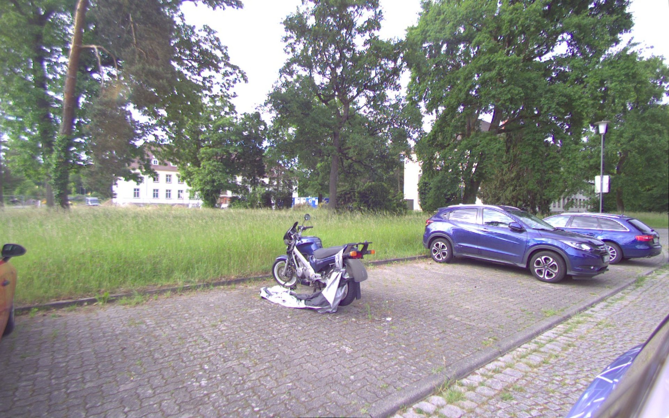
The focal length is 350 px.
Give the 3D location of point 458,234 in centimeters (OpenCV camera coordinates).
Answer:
(333, 75, 902)

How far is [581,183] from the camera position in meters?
50.5

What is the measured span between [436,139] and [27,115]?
30894 millimetres

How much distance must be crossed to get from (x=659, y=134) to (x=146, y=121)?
61792mm

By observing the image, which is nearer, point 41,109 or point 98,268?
point 98,268

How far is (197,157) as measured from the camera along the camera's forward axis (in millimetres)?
50723

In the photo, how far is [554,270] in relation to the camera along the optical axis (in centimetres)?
729

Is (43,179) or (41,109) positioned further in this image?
(43,179)

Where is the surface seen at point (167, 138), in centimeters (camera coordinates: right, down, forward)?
(-1254, -495, 2669)

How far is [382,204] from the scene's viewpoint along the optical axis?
33.3 m

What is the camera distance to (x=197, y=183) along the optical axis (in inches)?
1860

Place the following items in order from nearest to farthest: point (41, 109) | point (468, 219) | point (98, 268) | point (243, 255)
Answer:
point (98, 268)
point (243, 255)
point (468, 219)
point (41, 109)

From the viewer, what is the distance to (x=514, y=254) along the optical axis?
793 cm

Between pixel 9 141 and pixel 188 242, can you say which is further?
pixel 9 141

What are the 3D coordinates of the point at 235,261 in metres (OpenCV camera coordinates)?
(-1.86, 1.06, 6.81)

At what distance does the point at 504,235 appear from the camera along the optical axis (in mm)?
8104

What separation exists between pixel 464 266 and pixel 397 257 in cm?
170

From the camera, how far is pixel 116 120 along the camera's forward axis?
668 inches

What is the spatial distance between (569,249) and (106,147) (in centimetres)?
1964

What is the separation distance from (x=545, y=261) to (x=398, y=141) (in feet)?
50.7

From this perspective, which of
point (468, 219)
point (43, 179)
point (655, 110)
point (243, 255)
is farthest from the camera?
point (655, 110)

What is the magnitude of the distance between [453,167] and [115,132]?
2271 centimetres

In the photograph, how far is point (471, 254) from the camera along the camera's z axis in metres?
8.78
